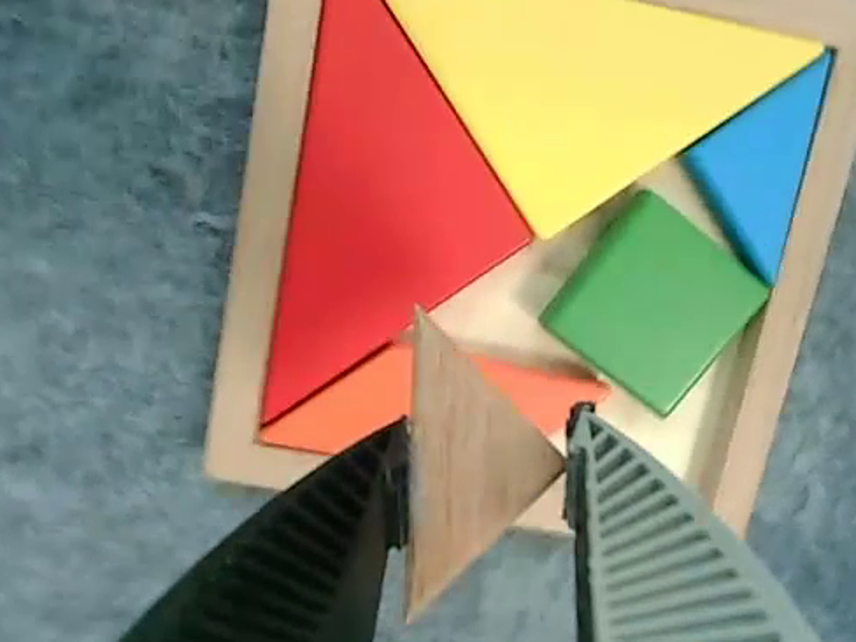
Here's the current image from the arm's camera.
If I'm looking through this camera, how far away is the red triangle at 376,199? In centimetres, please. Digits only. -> 15.7
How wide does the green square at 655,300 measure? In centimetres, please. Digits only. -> 3.6
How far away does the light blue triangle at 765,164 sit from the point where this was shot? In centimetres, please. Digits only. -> 16.3
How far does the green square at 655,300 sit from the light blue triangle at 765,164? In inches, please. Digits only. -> 1.4
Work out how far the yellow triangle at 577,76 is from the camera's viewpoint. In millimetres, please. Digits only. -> 156
